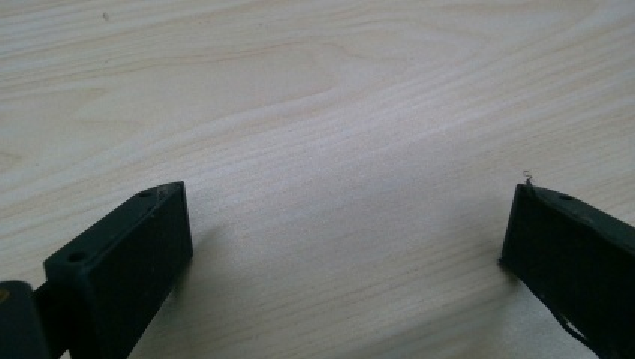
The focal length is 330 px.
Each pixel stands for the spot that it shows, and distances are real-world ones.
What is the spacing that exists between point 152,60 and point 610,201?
18.0 centimetres

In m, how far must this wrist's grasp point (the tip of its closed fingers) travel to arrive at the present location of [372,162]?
0.017

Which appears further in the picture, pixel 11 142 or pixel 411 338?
pixel 11 142

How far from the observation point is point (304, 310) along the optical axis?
0.094 m

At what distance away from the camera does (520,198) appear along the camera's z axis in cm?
7.8

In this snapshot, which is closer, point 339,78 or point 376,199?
point 376,199

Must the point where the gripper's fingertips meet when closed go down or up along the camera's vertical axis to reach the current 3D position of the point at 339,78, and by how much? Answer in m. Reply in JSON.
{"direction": "up", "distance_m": 0.048}

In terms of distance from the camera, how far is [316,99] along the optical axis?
12.7 centimetres

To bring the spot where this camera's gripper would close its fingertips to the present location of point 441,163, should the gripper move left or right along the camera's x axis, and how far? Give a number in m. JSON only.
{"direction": "right", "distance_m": 0.034}

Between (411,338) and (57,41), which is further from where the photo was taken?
(57,41)

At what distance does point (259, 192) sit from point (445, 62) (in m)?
0.093

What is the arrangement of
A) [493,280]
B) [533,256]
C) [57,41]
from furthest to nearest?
[57,41] → [493,280] → [533,256]

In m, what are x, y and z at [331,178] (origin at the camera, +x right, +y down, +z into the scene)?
(0.005, 0.000, 0.112)

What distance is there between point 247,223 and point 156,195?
0.033 m

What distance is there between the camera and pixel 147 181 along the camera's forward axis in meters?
0.114

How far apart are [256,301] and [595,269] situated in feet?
0.265

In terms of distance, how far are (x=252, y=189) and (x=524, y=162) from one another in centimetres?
9.6

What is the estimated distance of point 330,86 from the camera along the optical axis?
13.0cm

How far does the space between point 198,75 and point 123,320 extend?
3.94 inches

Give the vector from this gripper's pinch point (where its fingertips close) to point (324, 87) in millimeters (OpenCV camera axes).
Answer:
(-7, -44, 16)

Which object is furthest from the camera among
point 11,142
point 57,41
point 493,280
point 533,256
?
point 57,41

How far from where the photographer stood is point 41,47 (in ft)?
0.466

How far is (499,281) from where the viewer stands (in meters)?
0.096

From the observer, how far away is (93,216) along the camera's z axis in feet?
0.356

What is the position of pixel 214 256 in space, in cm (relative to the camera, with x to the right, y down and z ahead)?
(-3.2, 2.4, 10.2)

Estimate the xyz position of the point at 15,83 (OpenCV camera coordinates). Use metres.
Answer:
(-0.125, -0.040, 0.133)

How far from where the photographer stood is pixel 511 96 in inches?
4.97
